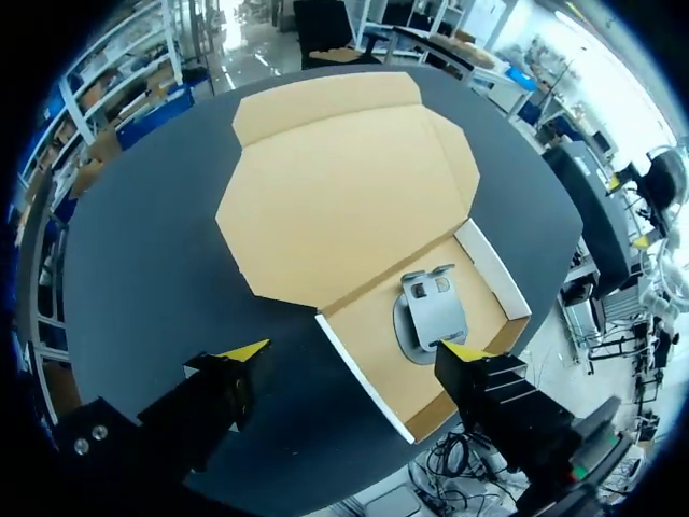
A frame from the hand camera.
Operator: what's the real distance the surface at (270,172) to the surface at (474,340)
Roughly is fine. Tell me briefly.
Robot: It's about 26 cm.
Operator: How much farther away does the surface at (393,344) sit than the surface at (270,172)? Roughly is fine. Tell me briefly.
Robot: by 7 cm
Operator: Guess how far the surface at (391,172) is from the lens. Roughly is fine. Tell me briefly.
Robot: It's 19 cm away.
